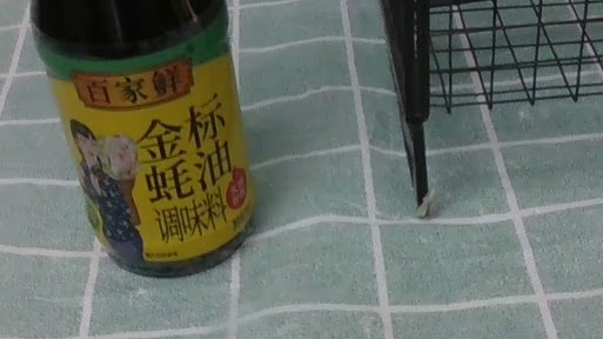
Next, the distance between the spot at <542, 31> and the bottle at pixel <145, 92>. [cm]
20.9 centimeters
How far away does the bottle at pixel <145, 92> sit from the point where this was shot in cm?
29.2 centimeters
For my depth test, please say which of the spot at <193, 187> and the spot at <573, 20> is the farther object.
The spot at <573, 20>
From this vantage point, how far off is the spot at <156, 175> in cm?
31.0 centimeters
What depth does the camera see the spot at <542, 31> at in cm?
44.2 centimeters
